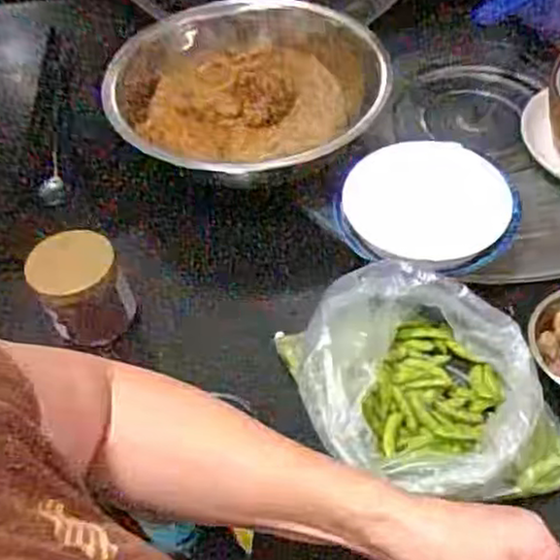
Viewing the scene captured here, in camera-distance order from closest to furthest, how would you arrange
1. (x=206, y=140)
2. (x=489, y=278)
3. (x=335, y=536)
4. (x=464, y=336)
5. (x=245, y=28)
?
(x=335, y=536)
(x=464, y=336)
(x=489, y=278)
(x=206, y=140)
(x=245, y=28)

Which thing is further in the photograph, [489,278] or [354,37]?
[354,37]

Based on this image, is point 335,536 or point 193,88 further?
point 193,88

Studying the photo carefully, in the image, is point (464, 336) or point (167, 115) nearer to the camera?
point (464, 336)

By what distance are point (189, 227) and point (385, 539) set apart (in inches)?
22.42

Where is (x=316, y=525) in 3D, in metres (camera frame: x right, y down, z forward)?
(0.022, 0.141, 0.393)

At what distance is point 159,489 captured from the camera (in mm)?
413

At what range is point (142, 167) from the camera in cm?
85.1

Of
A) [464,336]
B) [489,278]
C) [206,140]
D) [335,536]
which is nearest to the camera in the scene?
[335,536]

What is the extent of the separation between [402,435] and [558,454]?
0.464 feet

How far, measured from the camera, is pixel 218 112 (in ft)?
2.83

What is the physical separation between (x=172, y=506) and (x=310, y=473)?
0.284 ft

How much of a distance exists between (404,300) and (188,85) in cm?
41.0

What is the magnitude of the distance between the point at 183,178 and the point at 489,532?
59.9 cm

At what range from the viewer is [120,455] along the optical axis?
411 mm

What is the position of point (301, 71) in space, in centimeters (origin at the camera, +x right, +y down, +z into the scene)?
(3.0, -26.0, 88.9)

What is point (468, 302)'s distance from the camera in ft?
2.11

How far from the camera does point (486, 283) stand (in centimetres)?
74.8

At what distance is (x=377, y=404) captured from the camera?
24.85 inches

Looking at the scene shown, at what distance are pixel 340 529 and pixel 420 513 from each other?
47 mm

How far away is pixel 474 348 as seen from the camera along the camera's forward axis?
0.66 m

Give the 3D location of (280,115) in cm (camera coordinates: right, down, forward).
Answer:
(0.3, -19.4, 84.1)

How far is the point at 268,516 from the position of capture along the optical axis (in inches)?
15.97
